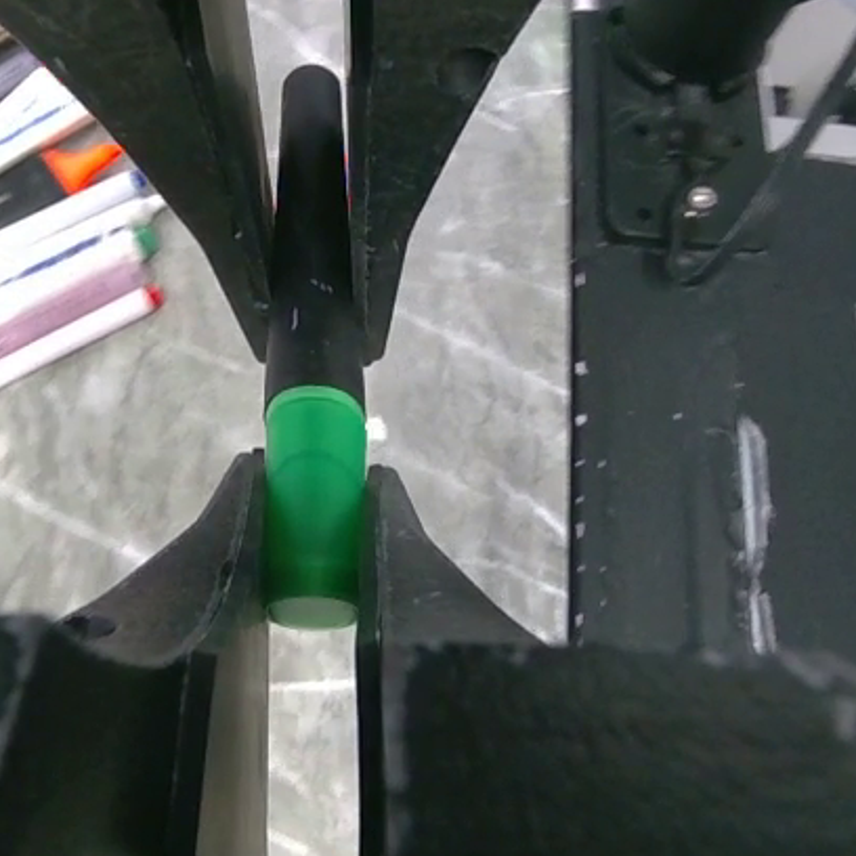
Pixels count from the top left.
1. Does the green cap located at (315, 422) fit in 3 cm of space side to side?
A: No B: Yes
B
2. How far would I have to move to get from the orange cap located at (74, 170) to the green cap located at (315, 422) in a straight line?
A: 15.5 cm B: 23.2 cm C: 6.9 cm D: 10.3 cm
B
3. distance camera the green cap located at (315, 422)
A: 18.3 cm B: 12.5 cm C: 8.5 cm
B
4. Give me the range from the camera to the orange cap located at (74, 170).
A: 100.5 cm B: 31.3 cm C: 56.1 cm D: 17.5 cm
B
